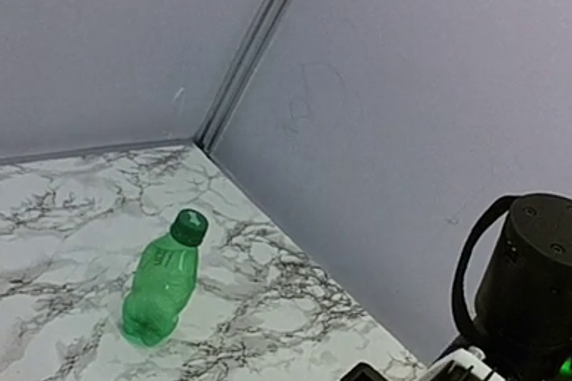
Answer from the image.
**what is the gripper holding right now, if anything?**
nothing

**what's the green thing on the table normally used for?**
holding drinks

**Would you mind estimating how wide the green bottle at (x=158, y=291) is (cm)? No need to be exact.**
Roughly 6cm

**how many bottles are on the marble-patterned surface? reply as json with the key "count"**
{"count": 1}

